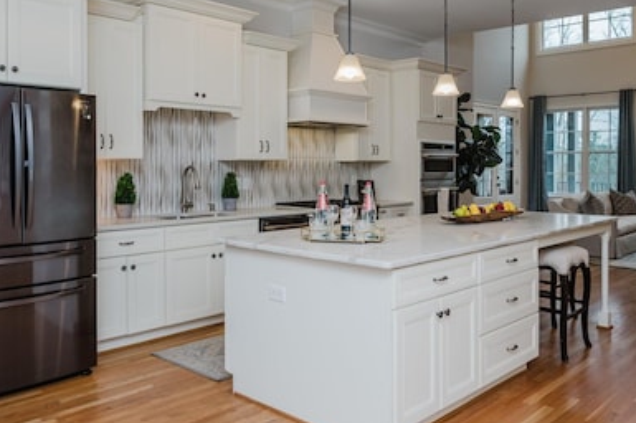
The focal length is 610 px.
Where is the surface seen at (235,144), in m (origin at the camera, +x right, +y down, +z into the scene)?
(-0.69, -0.56, 5.13)

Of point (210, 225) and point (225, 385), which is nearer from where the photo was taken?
point (225, 385)

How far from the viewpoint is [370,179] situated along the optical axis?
22.1ft

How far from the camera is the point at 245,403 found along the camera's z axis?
130 inches

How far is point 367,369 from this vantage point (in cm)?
271

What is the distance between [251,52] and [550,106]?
8113 millimetres

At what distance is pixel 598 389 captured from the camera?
343 centimetres

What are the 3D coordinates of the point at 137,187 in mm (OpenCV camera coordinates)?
(-1391, -191, 4793)

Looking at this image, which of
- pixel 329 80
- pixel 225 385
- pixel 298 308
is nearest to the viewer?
pixel 298 308

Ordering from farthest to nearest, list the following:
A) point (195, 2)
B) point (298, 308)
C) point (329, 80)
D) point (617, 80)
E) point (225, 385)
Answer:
point (617, 80) > point (329, 80) > point (195, 2) > point (225, 385) > point (298, 308)

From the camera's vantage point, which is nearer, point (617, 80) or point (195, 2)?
point (195, 2)

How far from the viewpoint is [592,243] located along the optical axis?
7.63 m

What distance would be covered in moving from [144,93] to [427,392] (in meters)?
2.87

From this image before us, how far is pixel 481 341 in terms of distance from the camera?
3.18 meters

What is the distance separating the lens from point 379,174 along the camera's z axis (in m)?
6.72

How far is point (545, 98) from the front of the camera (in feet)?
37.6

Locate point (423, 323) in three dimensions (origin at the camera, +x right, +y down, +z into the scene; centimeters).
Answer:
(48, 50, 279)

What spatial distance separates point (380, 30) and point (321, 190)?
402 cm

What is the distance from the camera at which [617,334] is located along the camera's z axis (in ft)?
14.7

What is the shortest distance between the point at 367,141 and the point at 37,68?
3570 millimetres

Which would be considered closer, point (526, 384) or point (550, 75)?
point (526, 384)

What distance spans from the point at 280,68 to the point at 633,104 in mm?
7694

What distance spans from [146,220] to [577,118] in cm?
936
